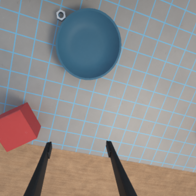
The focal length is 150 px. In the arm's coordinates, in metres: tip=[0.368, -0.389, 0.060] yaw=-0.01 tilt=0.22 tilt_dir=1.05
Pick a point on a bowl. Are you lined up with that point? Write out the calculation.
Bowl: pixel (88, 44)
Where the gripper would land: (71, 110)
Gap right in the picture ~ 0.032 m
Gap up in the picture ~ 0.112 m
Picture right, in the arm's axes = (cos(yaw), sin(yaw)) = (cos(-0.01), sin(-0.01)) = (1.000, -0.010)
Picture up, in the arm's axes = (-sin(yaw), cos(yaw)) = (0.010, 1.000)
Move = gap right * picture right + gap up * picture up = 0.032 * (1.000, -0.010) + 0.112 * (0.010, 1.000) = (0.033, 0.112) m
Goal = tip + move = (0.368, -0.389) + (0.033, 0.112) = (0.401, -0.277) m
Distance to move = sqrt(0.033**2 + 0.112**2) = 0.117 m
Lined up (within 0.02 m)? 0.117 >= 0.02, so no
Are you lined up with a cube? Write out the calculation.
Cube: pixel (15, 127)
Where the gripper would land: (71, 110)
Gap right in the picture ~ -0.084 m
Gap up in the picture ~ -0.008 m
Picture right, in the arm's axes = (cos(yaw), sin(yaw)) = (cos(-0.01), sin(-0.01)) = (1.000, -0.010)
Picture up, in the arm's axes = (-sin(yaw), cos(yaw)) = (0.010, 1.000)
Move = gap right * picture right + gap up * picture up = -0.084 * (1.000, -0.010) + (-0.008) * (0.010, 1.000) = (-0.084, -0.007) m
Goal = tip + move = (0.368, -0.389) + (-0.084, -0.007) = (0.284, -0.396) m
Distance to move = sqrt((-0.084)**2 + (-0.007)**2) = 0.084 m
Lined up (within 0.02 m)? 0.084 >= 0.02, so no
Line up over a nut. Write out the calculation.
Nut: pixel (62, 13)
Where the gripper would land: (71, 110)
Gap right in the picture ~ -0.009 m
Gap up in the picture ~ 0.155 m
Picture right, in the arm's axes = (cos(yaw), sin(yaw)) = (cos(-0.01), sin(-0.01)) = (1.000, -0.010)
Picture up, in the arm's axes = (-sin(yaw), cos(yaw)) = (0.010, 1.000)
Move = gap right * picture right + gap up * picture up = -0.009 * (1.000, -0.010) + 0.155 * (0.010, 1.000) = (-0.007, 0.155) m
Goal = tip + move = (0.368, -0.389) + (-0.007, 0.155) = (0.361, -0.234) m
Distance to move = sqrt((-0.007)**2 + 0.155**2) = 0.155 m
Lined up before the move (within 0.02 m)? 0.155 >= 0.02, so no
